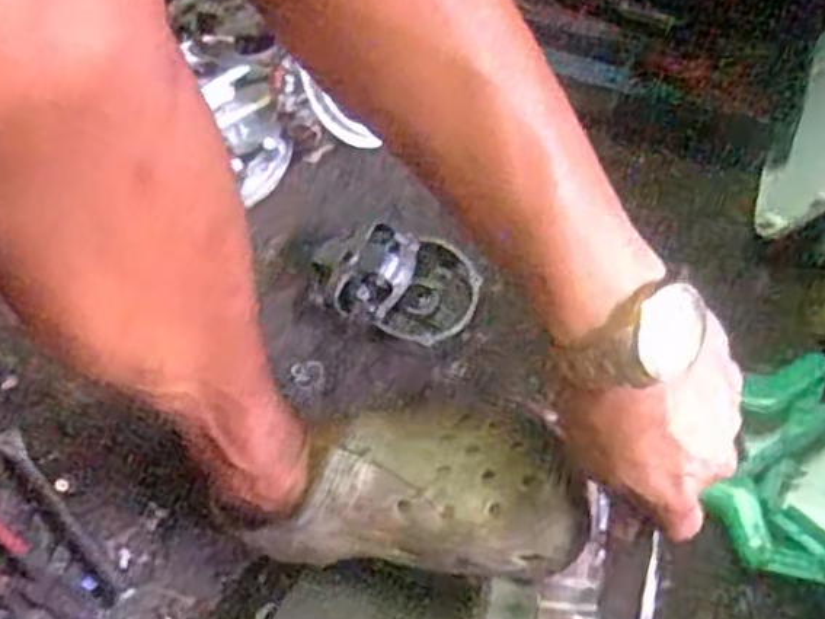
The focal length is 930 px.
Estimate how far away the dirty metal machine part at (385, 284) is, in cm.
74.7
